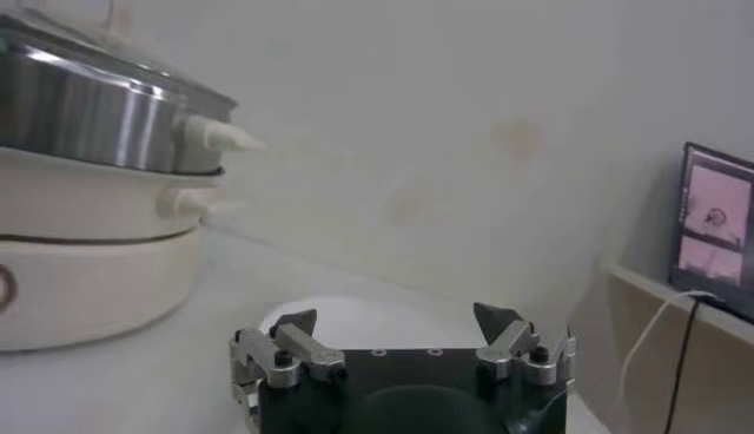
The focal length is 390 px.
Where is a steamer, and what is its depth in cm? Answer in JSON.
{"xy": [88, 265], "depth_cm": 28.2}
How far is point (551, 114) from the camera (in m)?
0.703
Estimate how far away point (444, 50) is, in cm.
68.3
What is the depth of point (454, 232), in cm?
73.0
